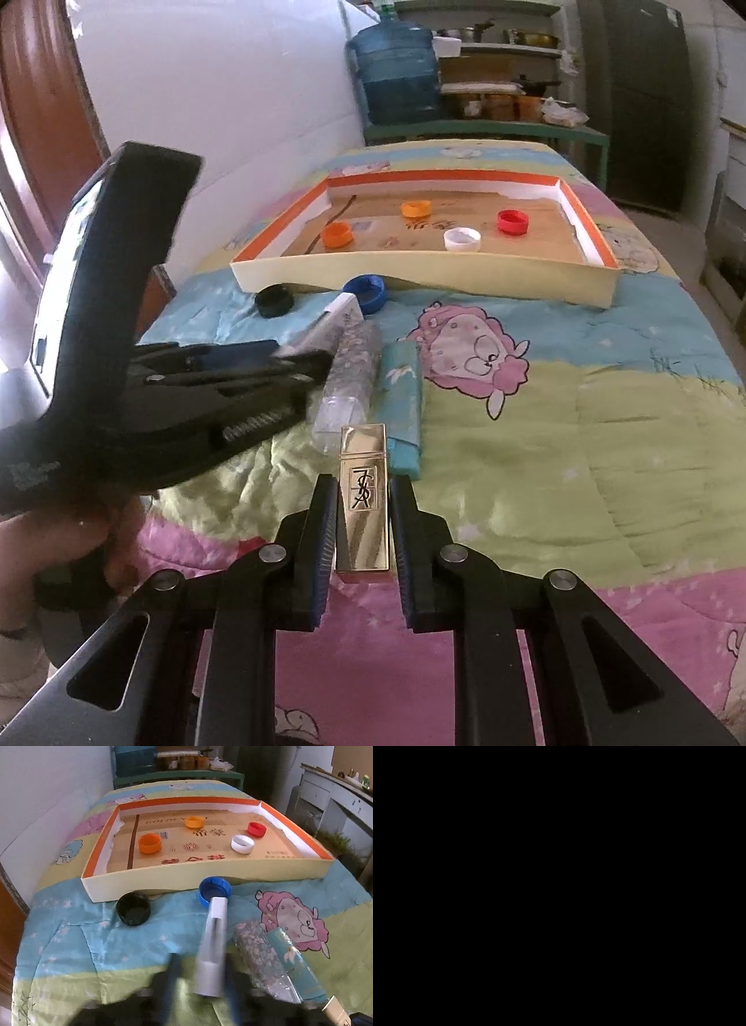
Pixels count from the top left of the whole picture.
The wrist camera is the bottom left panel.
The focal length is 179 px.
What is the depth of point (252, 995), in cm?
7.9
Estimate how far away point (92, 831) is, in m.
0.260
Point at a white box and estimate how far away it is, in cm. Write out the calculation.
Pixel: (213, 941)
Opposite edges: (199, 945), (225, 947)
Apparent size = √((225 - 199)² + (947 - 945)²) = 26 px
Actual size ≈ 1.8 cm
Depth = focal length × actual size / apparent size = 179 × 1.8 / 26 = 12.4 cm
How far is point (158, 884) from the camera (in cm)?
15.7
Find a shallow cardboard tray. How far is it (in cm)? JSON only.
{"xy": [203, 879], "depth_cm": 16.2}
